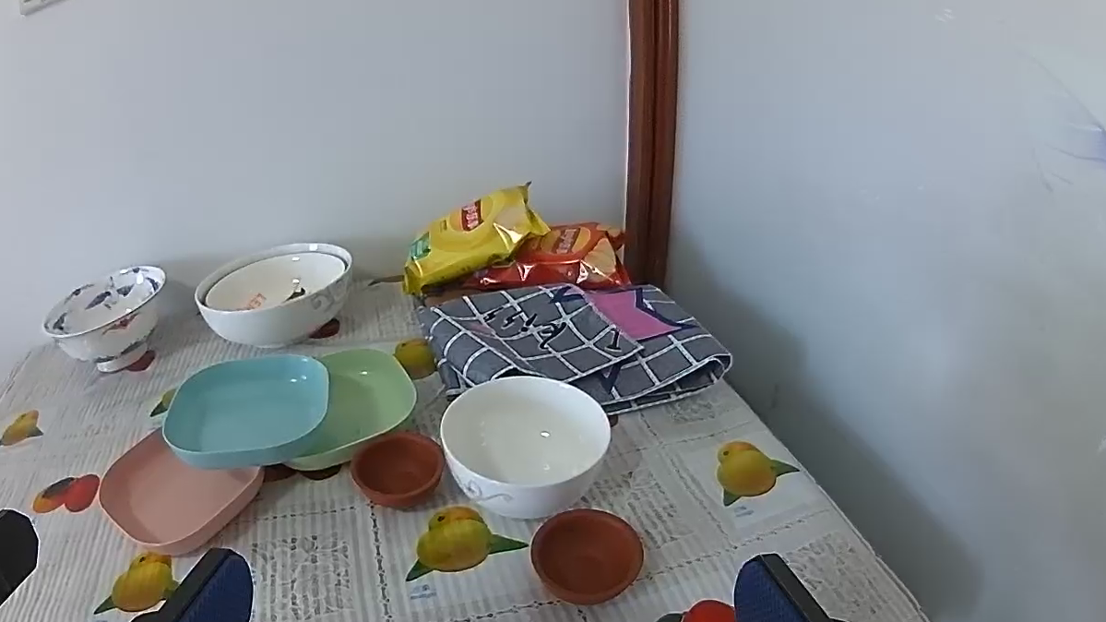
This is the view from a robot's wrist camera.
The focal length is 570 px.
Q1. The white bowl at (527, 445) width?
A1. 0.117 m

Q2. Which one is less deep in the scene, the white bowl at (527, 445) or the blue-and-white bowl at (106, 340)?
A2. the white bowl

